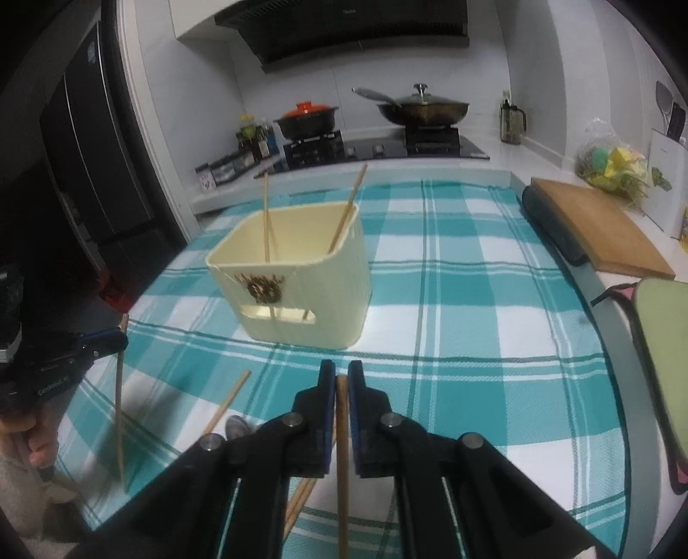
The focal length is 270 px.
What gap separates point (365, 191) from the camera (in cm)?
63.7

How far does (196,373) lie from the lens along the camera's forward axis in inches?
12.21

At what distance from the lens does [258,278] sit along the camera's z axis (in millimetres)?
244

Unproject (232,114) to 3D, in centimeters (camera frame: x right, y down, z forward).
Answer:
(-49.9, -85.3, 93.8)

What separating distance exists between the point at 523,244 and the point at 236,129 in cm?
122.7

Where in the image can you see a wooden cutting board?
(602, 228)

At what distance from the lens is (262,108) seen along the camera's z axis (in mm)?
1015

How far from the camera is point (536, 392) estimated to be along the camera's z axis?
0.660 ft

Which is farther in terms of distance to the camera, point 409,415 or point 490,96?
point 490,96

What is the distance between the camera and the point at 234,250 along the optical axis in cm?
31.1

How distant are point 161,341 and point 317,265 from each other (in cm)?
33.5

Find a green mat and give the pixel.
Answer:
(662, 344)

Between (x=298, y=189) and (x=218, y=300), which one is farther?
(x=298, y=189)

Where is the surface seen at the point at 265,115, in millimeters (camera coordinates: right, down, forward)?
(-366, -899, 1040)

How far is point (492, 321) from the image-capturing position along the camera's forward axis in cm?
28.0

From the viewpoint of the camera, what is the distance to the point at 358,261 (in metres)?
0.289

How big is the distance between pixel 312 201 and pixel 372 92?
0.337m

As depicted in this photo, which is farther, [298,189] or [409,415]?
[298,189]

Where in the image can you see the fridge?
[86,172]

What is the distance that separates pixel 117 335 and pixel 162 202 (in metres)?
0.796
